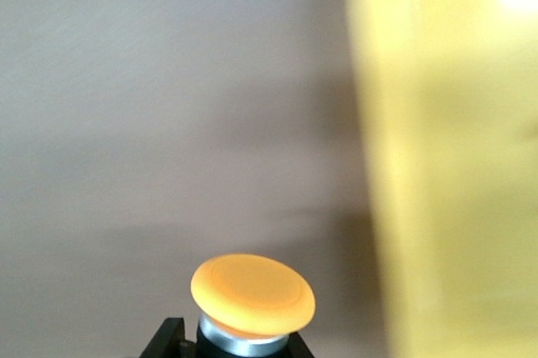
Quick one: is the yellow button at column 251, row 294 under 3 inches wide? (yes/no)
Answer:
Yes.
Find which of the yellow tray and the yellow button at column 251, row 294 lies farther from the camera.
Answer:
The yellow tray.
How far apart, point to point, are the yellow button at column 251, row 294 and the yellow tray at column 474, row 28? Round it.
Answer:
6 inches.
